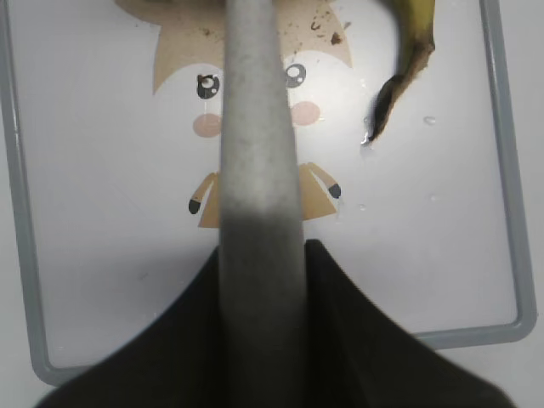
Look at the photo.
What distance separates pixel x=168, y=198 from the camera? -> approx. 18.7 centimeters
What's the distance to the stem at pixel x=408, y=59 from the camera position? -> approx. 17.0 centimeters
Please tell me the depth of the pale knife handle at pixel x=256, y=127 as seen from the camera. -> approx. 9.4 centimeters
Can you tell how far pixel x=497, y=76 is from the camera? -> approx. 17.8 centimeters
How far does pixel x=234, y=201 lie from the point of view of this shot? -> approx. 9.2 centimeters
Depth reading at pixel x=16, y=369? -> approx. 19.8 centimeters
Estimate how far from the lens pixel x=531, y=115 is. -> approx. 18.0 centimeters
